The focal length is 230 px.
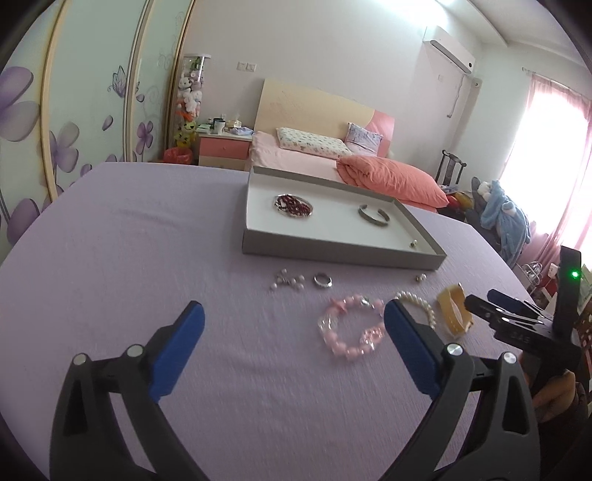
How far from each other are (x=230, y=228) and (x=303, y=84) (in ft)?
7.077

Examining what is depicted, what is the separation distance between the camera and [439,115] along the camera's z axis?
217.8 centimetres

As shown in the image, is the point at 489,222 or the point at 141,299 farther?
the point at 489,222

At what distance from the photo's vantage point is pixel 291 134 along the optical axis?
1802mm

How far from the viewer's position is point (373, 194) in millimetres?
466

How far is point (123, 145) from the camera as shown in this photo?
1.058 m

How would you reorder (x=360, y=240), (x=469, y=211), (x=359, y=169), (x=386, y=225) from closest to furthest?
(x=360, y=240) < (x=386, y=225) < (x=359, y=169) < (x=469, y=211)

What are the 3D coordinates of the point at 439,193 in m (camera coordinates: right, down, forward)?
(0.977, -0.323, 1.293)

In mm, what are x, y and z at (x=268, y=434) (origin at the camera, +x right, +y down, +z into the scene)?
(-19, 136, 116)

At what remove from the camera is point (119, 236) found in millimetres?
220

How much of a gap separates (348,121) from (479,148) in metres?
1.778

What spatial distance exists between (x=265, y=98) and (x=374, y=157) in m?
1.172

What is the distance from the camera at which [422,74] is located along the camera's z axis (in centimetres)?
182.6

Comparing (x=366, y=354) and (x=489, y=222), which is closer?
(x=366, y=354)

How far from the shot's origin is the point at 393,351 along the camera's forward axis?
0.198 meters

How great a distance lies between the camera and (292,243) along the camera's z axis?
10.11 inches

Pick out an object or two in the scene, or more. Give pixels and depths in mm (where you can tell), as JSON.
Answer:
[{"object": "silver ring", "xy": [323, 280]}, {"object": "dark red bead bracelet", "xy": [293, 205]}, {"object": "grey tray", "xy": [333, 255], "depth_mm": 276}, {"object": "yellow watch", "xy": [454, 308]}, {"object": "small pearl earring", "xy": [413, 242], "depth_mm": 381}, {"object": "pink bead bracelet", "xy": [349, 325]}]

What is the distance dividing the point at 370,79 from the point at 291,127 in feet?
3.408
